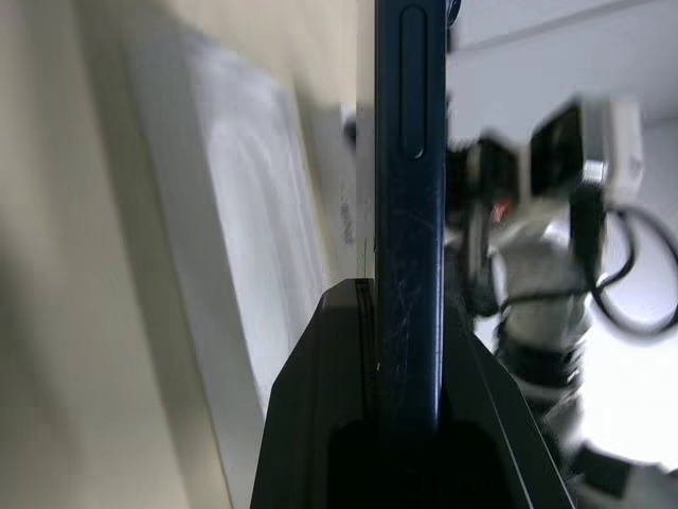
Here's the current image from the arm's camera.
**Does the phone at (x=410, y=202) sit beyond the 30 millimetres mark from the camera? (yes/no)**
Yes.

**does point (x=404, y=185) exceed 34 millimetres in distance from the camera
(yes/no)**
Yes.

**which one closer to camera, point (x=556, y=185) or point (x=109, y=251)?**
Point (x=109, y=251).

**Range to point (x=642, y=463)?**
Around 362 millimetres.

